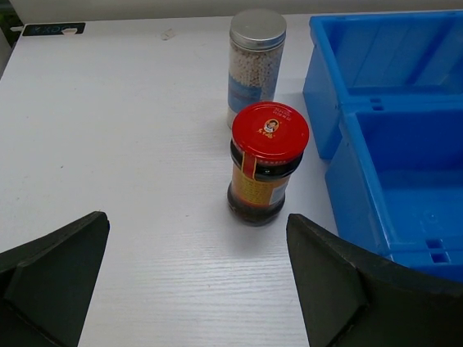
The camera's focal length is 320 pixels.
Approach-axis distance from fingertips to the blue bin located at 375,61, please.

approx. 13.1 inches

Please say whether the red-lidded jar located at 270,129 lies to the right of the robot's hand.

yes

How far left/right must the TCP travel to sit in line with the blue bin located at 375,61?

right 9.4 inches

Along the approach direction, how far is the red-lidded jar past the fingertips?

approx. 5.0 inches

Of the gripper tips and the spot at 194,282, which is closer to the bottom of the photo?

the spot at 194,282

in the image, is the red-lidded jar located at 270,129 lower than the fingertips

no

